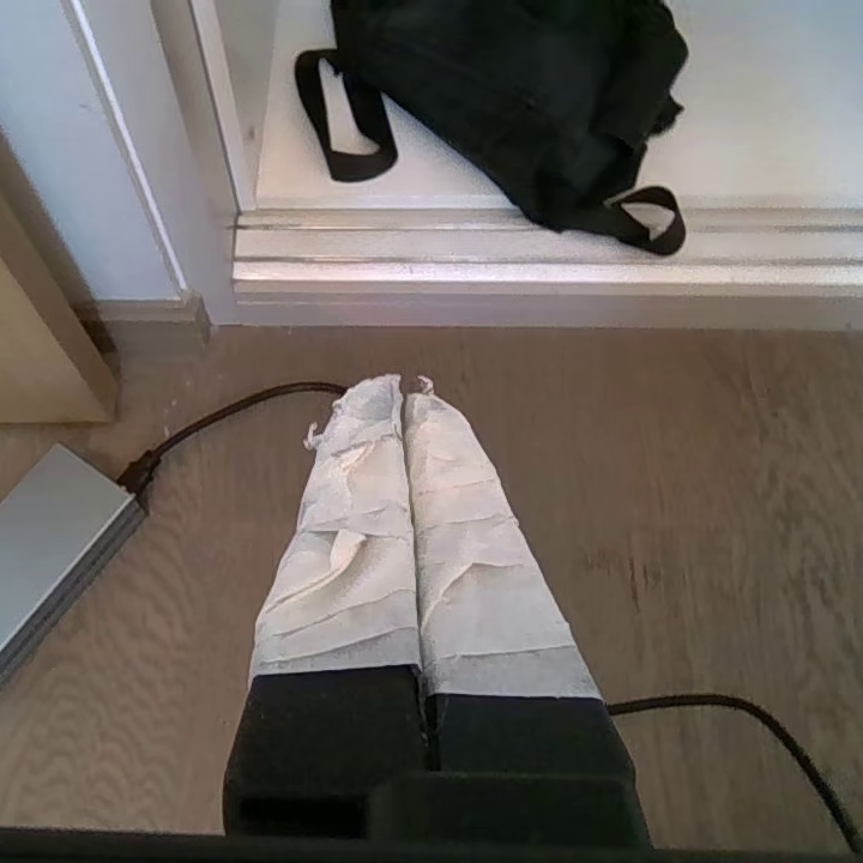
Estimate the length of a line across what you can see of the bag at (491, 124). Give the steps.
Physical size: about 38.6 cm
Endpoints: (309, 121), (669, 128)
Size in pixels = sqrt((669 - 309)^2 + (128 - 121)^2) = 360 px
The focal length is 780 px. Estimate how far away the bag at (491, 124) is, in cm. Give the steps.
Depth = focal length * physical size / size in pixels = 780 * 38.6 / 360 = 83.6 cm
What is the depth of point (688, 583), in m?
0.713
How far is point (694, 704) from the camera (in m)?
0.669
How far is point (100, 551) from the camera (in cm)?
72.0
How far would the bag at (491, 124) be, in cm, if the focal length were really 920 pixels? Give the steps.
Depth = focal length * physical size / size in pixels = 920 * 38.6 / 360 = 98.6 cm
